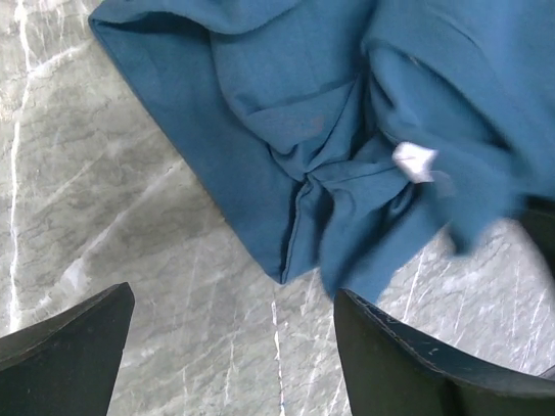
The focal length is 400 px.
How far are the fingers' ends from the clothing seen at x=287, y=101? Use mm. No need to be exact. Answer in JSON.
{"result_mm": 112}
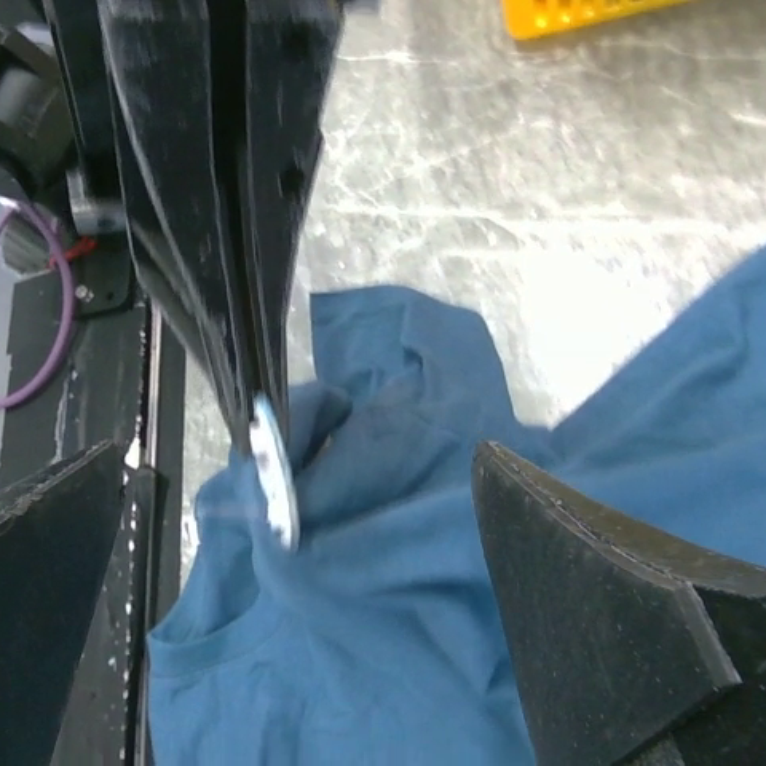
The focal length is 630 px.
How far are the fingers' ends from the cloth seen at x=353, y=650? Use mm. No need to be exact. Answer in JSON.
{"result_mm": 225}
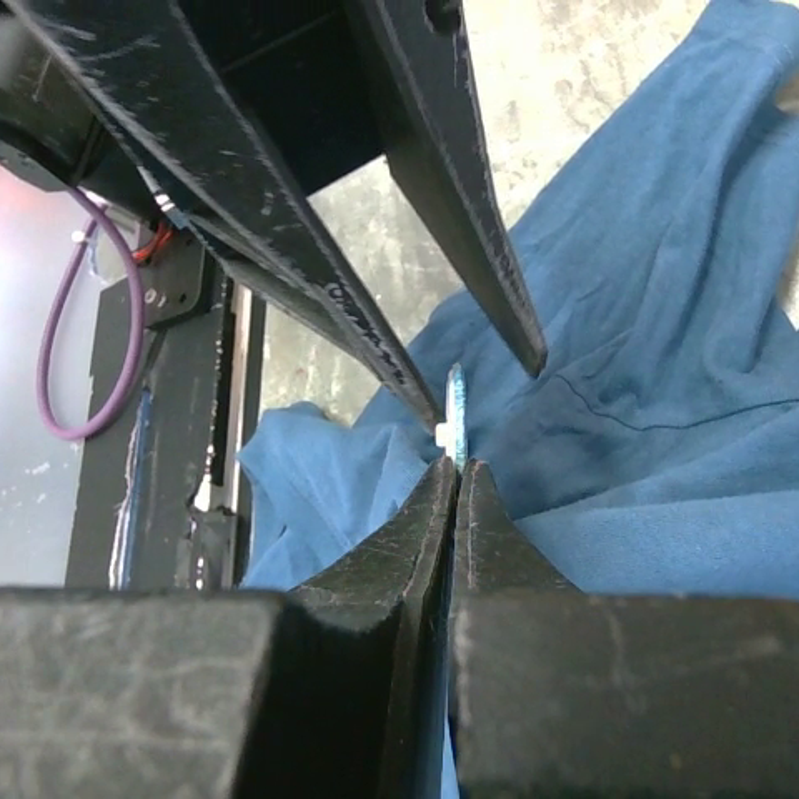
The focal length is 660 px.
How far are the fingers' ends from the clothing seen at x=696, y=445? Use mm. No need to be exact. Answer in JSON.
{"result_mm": 100}
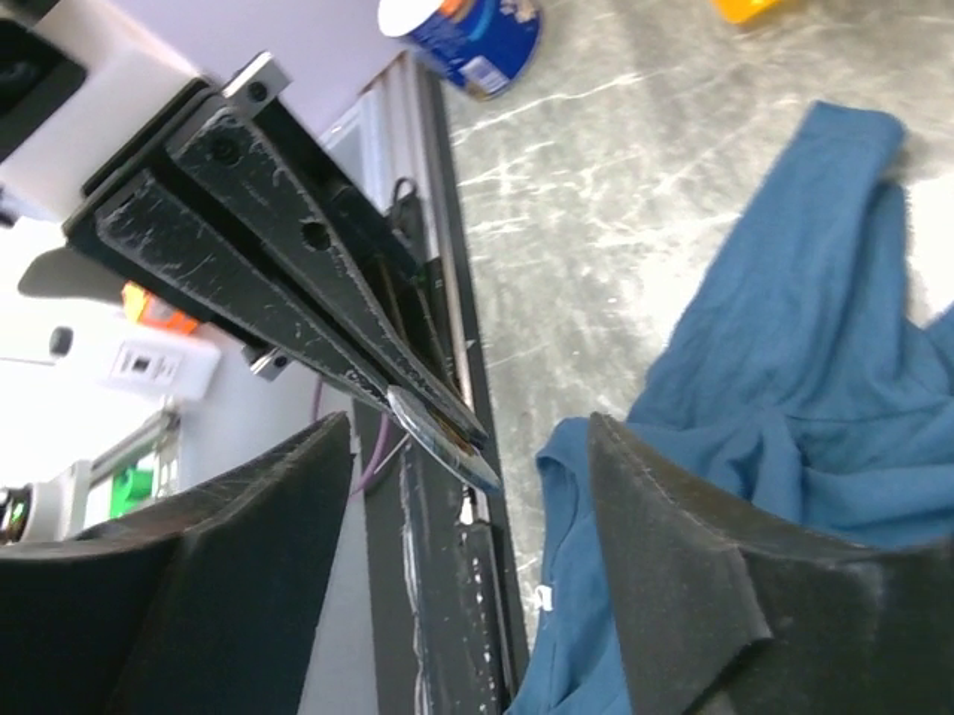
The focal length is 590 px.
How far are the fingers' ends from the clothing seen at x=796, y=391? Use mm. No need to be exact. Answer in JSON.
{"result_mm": 212}
